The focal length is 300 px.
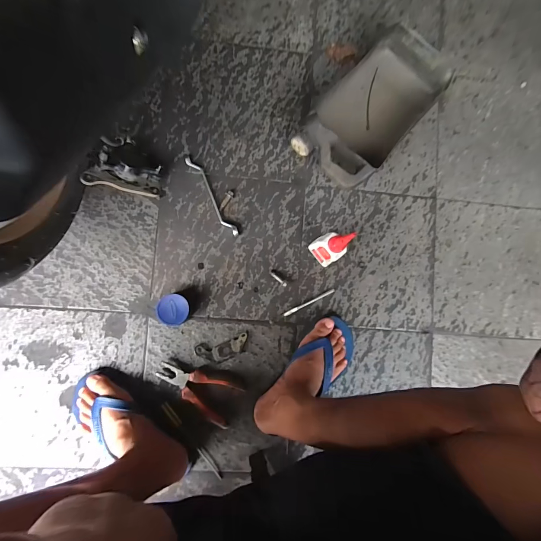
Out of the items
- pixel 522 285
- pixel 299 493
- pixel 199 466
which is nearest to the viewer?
pixel 299 493

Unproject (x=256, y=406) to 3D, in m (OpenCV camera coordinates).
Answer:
(-0.028, 0.259, 0.566)

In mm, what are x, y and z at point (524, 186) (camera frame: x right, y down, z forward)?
(606, -200, 709)

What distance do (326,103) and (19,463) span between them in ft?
3.12

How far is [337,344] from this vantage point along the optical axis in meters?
0.59

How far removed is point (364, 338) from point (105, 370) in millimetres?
527

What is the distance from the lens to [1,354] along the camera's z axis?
1.880ft

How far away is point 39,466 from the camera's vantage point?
0.56 meters

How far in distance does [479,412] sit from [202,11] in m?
0.87

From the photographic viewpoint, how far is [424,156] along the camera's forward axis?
0.68 metres

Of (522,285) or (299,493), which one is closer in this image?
(299,493)

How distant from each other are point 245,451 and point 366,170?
1.980 feet

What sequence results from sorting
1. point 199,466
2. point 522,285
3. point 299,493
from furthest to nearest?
point 522,285, point 199,466, point 299,493

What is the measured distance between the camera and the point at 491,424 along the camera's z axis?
0.26m

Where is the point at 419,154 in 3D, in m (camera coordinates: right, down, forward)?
(0.341, -0.265, 0.682)

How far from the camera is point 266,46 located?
669mm

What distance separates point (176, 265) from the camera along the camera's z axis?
611 millimetres

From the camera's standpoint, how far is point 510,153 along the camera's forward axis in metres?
0.71

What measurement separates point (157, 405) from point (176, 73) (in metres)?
0.69

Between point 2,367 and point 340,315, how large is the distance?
673 millimetres

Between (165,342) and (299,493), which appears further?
(165,342)

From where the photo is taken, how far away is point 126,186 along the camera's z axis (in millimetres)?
547
